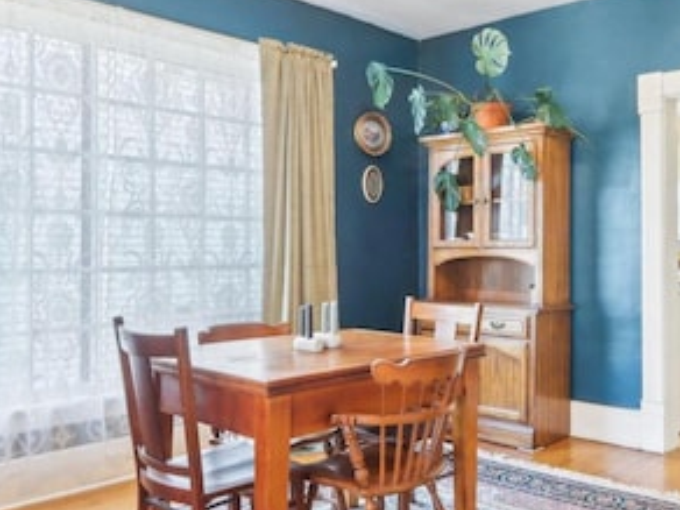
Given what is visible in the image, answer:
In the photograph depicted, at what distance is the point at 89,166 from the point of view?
3.70 metres

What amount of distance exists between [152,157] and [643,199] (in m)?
2.72

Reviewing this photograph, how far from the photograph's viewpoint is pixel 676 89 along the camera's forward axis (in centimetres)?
372

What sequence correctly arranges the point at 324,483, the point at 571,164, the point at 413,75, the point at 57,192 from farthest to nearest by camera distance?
the point at 413,75 > the point at 571,164 > the point at 57,192 > the point at 324,483

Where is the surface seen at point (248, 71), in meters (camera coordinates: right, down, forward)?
(-0.50, -1.07, 4.26)

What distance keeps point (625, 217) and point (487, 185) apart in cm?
89

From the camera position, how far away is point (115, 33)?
378 centimetres

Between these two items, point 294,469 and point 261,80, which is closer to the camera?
point 294,469

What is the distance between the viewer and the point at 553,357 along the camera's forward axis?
13.5 feet

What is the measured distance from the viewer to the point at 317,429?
2.24 meters

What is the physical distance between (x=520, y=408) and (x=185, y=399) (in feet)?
8.13

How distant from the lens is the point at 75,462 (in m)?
3.70

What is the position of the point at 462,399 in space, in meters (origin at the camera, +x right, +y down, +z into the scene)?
(0.47, 0.55, 2.66)

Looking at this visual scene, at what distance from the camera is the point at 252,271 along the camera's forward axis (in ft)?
14.1

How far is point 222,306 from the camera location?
418 cm

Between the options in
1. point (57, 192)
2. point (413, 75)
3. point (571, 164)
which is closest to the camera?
point (57, 192)

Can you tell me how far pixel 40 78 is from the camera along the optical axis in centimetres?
357

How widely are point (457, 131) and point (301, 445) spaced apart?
8.04ft

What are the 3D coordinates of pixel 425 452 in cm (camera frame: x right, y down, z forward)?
(28, 64, 228)

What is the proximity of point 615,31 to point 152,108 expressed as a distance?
8.80 ft

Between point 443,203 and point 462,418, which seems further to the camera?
point 443,203

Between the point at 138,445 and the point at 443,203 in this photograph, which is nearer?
the point at 138,445

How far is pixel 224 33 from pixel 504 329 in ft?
7.75
